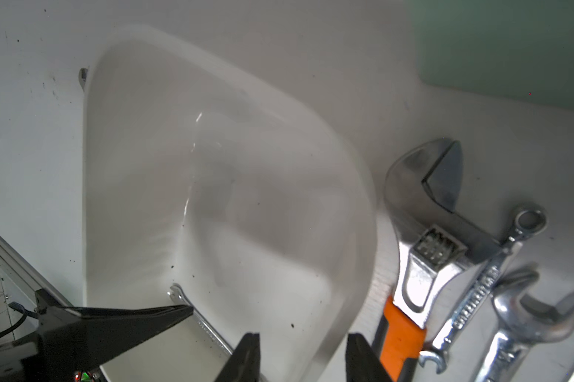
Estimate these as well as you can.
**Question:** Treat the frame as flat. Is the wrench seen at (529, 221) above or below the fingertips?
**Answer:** above

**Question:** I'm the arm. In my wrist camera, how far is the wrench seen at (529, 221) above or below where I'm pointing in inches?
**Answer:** up 1.4 in

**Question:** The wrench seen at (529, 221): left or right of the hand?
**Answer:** right

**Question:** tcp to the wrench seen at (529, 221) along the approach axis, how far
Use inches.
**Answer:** approximately 1.2 in

